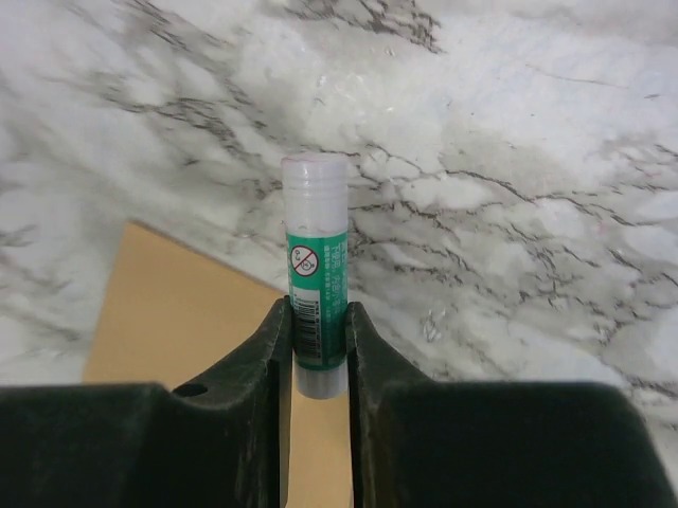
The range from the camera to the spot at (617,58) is 15.1 cm.
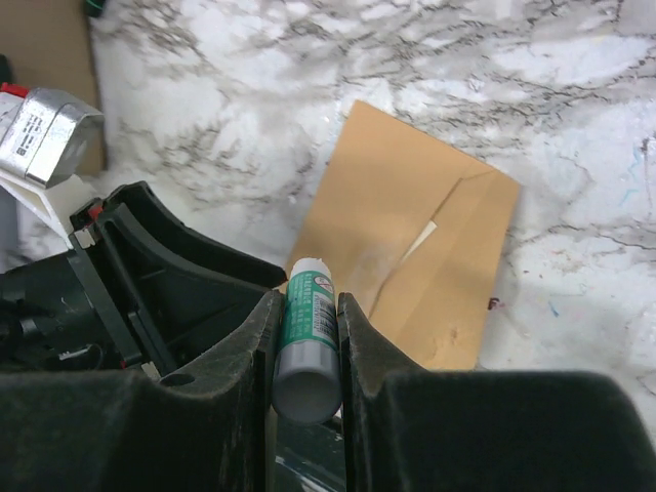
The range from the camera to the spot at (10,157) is 18.8 cm.
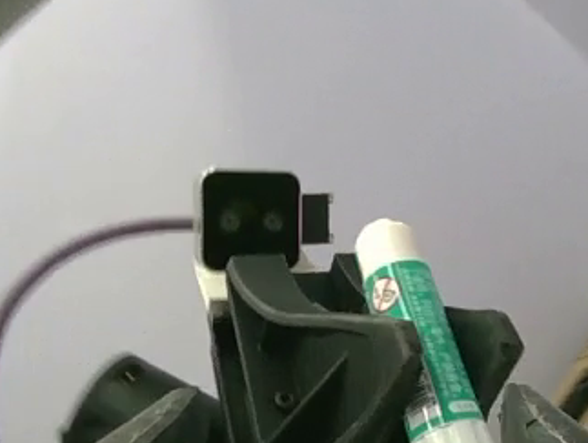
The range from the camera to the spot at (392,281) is 18.6 cm.
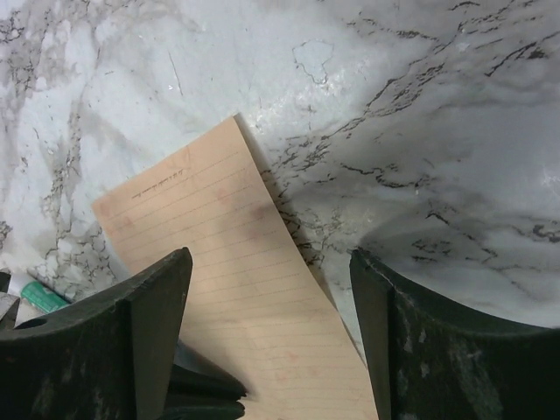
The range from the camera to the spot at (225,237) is 18.7 cm.
